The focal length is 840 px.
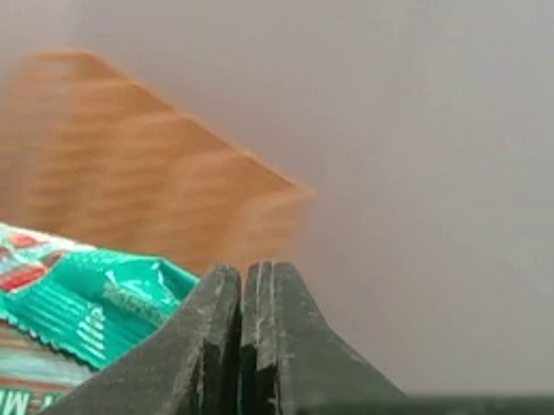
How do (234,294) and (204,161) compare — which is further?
(204,161)

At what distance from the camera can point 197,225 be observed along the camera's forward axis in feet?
2.710

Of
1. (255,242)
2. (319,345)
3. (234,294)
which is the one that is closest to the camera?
(319,345)

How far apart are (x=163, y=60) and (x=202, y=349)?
2.811 ft

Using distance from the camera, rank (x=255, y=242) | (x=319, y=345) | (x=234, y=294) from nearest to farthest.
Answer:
1. (x=319, y=345)
2. (x=234, y=294)
3. (x=255, y=242)

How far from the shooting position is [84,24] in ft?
3.221

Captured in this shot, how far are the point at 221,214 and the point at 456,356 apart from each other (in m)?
0.262

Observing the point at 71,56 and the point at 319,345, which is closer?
the point at 319,345

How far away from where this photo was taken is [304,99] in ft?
2.763

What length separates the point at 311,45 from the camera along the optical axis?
2.710ft

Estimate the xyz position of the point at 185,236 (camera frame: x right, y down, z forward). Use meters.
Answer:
(-0.089, 0.028, 0.822)

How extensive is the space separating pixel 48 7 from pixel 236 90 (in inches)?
10.30

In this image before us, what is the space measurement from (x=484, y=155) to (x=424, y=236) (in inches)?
3.90

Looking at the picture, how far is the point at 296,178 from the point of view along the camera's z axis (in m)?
0.863

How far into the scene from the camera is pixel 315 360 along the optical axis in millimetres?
95

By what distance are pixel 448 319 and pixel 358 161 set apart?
0.174 meters

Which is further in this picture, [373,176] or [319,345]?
[373,176]

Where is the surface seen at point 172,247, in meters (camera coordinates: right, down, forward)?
(-0.100, 0.038, 0.815)

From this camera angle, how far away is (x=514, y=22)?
0.717 m

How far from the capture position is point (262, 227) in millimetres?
766

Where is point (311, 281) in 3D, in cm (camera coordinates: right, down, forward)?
(3.6, 7.6, 87.7)

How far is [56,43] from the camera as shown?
3.301 ft

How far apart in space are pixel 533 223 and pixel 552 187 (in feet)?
0.123
